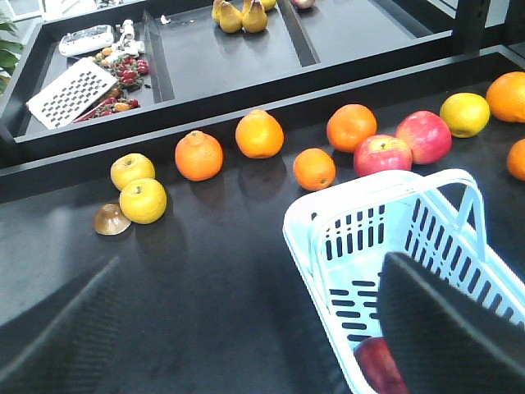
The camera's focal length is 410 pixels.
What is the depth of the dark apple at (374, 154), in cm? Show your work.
Actual span ≈ 9.0 cm
Edges: (353, 157), (410, 150)
Span in the image = √((410 - 353)² + (157 - 150)²) = 57 px
Distance = focal length × actual span / span in the image = 410 × 9.0 / 57 = 64.7 cm
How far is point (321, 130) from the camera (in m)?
0.853
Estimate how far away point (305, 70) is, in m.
0.902
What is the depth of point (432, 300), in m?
0.090
